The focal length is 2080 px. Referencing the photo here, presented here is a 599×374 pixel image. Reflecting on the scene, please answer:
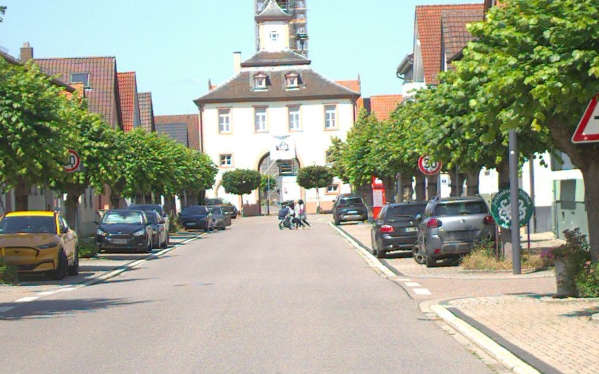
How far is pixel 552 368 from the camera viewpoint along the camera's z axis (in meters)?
18.6

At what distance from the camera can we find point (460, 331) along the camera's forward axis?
2528cm

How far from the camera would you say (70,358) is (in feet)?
70.3

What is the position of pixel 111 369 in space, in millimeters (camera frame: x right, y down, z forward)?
(-1774, 1714, 19548)

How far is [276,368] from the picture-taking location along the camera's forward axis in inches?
755

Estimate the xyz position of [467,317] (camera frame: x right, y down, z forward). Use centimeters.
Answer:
(226, 175, 2797)

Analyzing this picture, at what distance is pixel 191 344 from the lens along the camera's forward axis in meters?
22.7

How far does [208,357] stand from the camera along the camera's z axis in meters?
20.7

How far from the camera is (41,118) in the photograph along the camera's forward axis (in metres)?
44.0

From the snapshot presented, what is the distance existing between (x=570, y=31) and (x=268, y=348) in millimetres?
4952

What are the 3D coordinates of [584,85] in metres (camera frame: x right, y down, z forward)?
(3.23, -1.14, 23.59)

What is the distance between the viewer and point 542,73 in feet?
79.5

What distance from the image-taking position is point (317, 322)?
26856 mm
